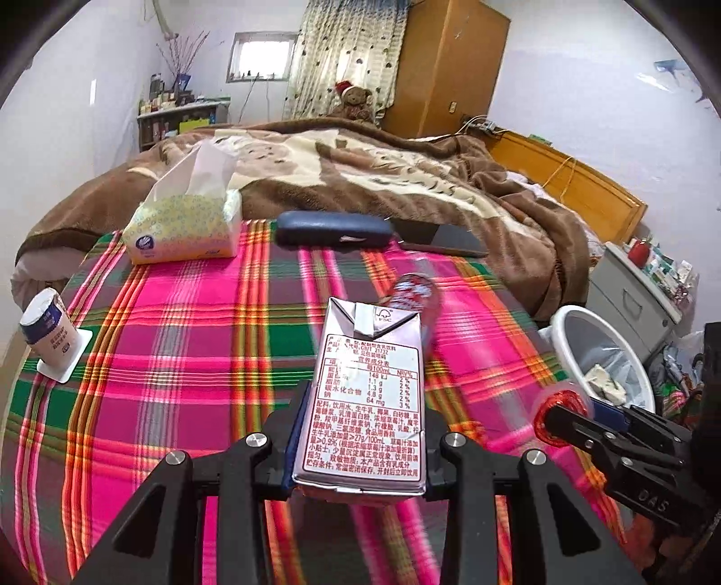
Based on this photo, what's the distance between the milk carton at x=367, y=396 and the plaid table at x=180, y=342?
~18.2 cm

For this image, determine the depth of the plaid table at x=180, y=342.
~19.1 cm

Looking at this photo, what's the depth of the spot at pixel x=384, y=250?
~34.2 cm

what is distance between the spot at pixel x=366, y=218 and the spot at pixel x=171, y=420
~31.0 cm

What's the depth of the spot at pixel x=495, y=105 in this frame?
~144.9 cm

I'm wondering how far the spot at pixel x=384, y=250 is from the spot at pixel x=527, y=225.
~74.8 cm

